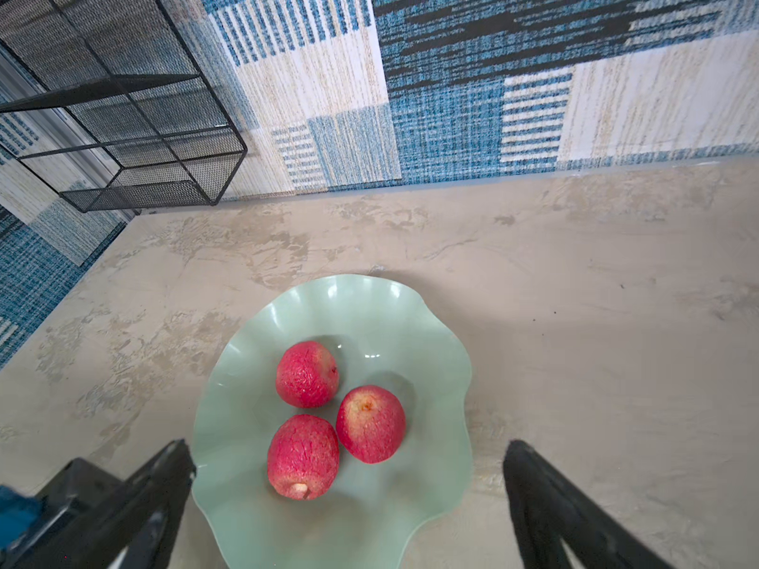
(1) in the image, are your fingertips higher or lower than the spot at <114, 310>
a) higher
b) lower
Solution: b)
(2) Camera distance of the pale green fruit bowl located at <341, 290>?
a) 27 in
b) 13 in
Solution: b)
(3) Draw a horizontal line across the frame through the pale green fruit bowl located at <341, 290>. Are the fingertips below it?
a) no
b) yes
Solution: b)
